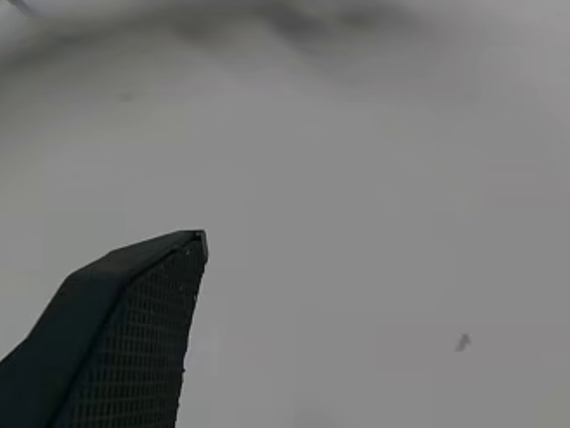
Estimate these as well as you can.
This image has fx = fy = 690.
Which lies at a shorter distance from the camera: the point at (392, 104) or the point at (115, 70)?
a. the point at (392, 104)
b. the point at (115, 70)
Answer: a
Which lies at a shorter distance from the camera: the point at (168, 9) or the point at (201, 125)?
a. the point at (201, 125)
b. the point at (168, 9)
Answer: a
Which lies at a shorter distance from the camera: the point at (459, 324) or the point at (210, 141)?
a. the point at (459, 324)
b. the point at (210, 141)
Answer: a
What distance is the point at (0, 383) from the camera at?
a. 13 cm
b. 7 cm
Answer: b
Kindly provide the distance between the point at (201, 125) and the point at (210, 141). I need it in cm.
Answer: 1 cm
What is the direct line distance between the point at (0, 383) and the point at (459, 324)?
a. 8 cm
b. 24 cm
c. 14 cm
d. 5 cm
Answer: c
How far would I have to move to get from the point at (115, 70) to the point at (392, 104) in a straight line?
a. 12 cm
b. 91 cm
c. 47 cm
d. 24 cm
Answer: a
